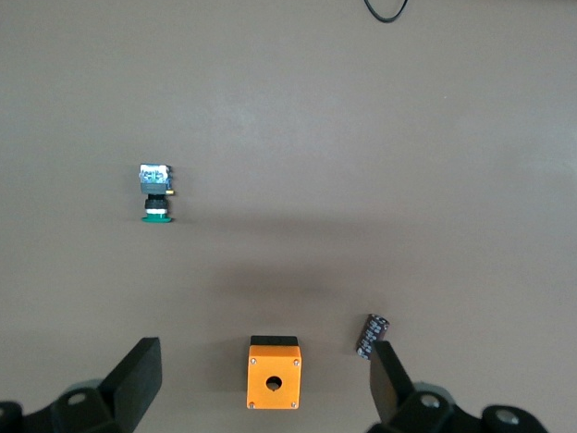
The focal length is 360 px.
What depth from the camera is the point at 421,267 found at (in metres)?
0.541

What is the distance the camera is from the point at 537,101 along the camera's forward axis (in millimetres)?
515

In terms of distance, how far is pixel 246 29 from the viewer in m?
0.477

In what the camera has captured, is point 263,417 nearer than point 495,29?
No

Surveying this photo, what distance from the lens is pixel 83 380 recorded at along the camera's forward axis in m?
0.535

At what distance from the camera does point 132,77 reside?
1.566 ft

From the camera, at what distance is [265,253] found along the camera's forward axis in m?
0.524

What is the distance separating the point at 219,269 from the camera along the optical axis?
523 mm

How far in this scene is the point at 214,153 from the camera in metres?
0.498

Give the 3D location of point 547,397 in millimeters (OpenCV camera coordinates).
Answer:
(436, 304, 589)

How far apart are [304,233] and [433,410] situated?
42.5 centimetres

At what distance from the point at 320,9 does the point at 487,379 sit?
0.624 meters

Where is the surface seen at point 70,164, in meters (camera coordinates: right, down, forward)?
(-0.297, -0.071, 0.489)

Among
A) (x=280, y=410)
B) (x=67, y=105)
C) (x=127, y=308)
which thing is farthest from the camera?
(x=280, y=410)

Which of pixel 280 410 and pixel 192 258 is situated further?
pixel 280 410

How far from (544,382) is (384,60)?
581mm

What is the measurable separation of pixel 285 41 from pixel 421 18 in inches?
7.50

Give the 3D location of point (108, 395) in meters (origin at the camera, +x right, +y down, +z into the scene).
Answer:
(-0.057, 0.057, 0.113)

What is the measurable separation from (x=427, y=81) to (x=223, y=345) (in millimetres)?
487

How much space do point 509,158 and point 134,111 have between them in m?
0.540

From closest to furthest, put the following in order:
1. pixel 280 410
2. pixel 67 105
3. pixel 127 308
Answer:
pixel 67 105
pixel 127 308
pixel 280 410

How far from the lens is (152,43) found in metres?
0.472

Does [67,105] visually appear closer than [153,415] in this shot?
Yes
